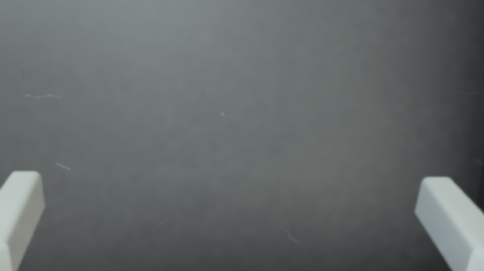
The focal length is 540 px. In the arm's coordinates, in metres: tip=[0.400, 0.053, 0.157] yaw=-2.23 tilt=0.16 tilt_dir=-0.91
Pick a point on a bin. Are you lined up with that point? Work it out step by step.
Bin: at (193, 93)
Spot straight below the gripper: (206, 106)
Offset right in the picture ≈ -0.006 m
Offset up in the picture ≈ 0.006 m
Picture right, in the arm's axes = (cos(yaw), sin(yaw)) = (cos(-2.23), sin(-2.23)) = (-0.612, -0.790)
Picture up, in the arm's axes = (-sin(yaw), cos(yaw)) = (0.790, -0.612)
Move = offset right * picture right + offset up * picture up = -0.006 * (-0.612, -0.790) + 0.006 * (0.790, -0.612) = (0.008, 0.001) m
Target = tip + move = (0.400, 0.053) + (0.008, 0.001) = (0.408, 0.054) m
Length of the move = sqrt(0.008^2 + 0.001^2) = 0.008 m
Lined up (within 0.02 m)? 0.008 < 0.02, so yes
